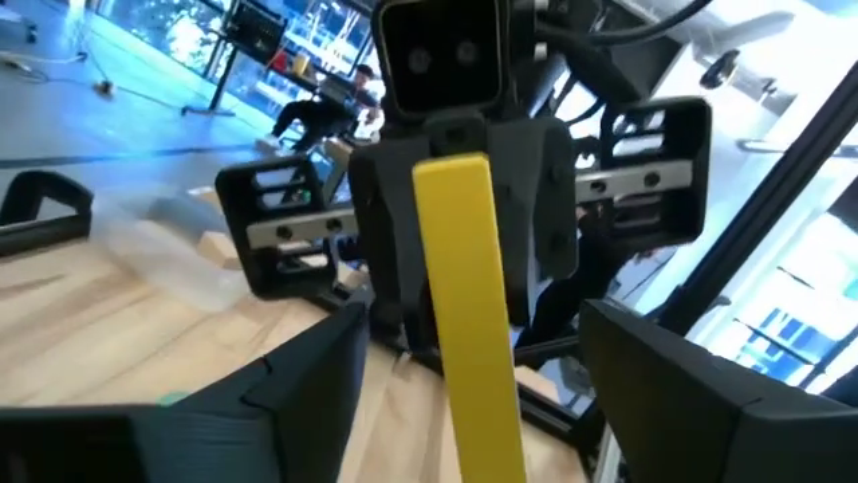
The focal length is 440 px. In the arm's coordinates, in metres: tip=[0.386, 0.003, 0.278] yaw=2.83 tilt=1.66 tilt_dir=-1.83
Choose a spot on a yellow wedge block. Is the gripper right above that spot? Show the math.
Yellow wedge block: at (453, 195)
Spot straight below the gripper: (473, 321)
Error right in the picture ≈ -0.023 m
Error up in the picture ≈ -0.017 m (measured in the arm's xy plane; from this camera angle, the point appears above the landing spot)
Picture right, in the arm's axes = (cos(yaw), sin(yaw)) = (cos(2.83), sin(2.83)) = (-0.952, 0.307)
Picture up, in the arm's axes = (-sin(yaw), cos(yaw)) = (-0.307, -0.952)
Move = error right × picture right + error up × picture up = -0.023 × (-0.952, 0.307) + (-0.017) × (-0.307, -0.952) = (0.027, 0.009) m
New position = tip + move = (0.386, 0.003) + (0.027, 0.009) = (0.413, 0.012) m
Length of the move = √(0.027² + 0.009²) = 0.028 m
Lined up (within 0.02 m)? 0.028 ≥ 0.02, so no
